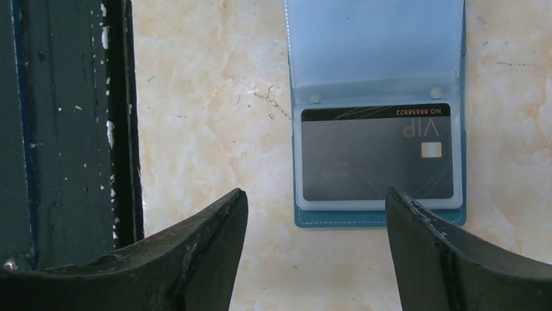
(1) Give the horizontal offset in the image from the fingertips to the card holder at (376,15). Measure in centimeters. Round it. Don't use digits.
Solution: Right: three centimetres.
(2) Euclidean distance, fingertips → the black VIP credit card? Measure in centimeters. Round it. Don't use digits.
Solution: Six centimetres.
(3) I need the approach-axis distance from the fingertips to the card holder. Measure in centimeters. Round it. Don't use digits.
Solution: Nine centimetres.
